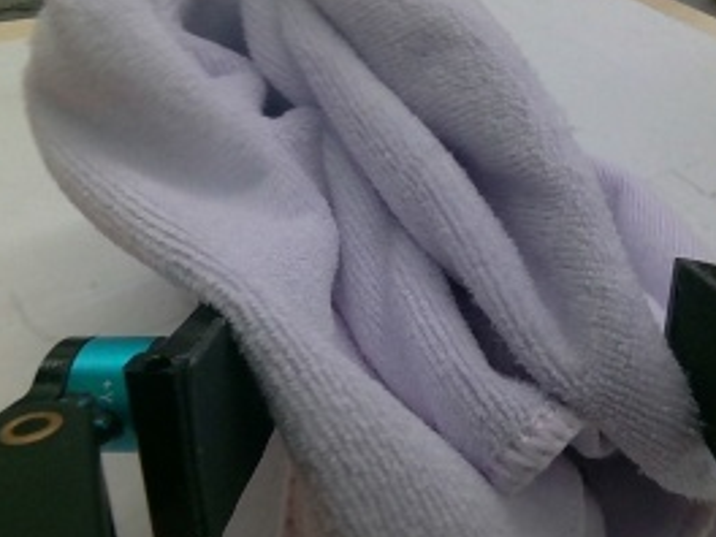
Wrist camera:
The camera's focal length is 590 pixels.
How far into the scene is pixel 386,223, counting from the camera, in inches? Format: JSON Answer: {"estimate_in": 4.3}
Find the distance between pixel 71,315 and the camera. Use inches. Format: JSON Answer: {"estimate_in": 7.8}
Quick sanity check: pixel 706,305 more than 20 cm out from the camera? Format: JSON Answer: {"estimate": false}
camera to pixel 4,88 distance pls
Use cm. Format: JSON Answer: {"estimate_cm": 29.7}
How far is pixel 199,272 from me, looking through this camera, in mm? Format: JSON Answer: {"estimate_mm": 91}
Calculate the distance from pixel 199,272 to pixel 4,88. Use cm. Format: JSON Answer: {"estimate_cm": 26.6}
